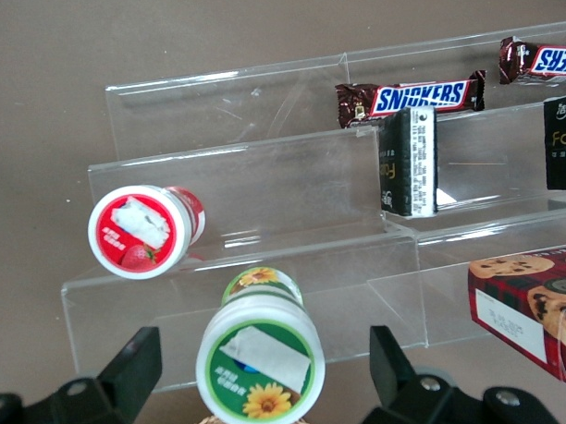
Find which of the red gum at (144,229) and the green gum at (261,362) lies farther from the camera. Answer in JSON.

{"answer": "red gum"}

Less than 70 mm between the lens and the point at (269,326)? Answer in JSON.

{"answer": false}

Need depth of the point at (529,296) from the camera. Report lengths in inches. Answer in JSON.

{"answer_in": 6.9}

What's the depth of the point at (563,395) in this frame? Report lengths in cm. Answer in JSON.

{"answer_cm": 40.7}

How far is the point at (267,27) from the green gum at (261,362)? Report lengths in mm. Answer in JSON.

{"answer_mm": 335}

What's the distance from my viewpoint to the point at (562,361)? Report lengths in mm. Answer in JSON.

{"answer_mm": 160}

